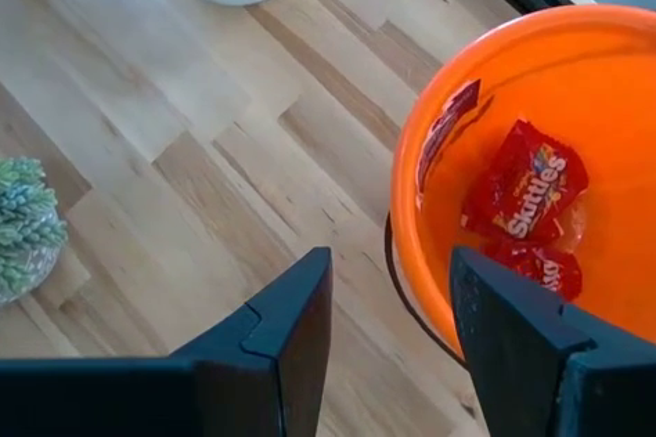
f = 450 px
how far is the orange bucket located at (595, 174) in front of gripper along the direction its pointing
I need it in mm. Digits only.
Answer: 178
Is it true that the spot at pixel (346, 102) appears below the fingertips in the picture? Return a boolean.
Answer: false
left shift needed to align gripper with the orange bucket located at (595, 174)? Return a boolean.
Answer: false
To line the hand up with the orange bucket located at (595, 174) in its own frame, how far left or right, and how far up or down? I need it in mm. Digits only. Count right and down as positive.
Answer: 144, 38
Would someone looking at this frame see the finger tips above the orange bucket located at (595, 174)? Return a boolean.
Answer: false
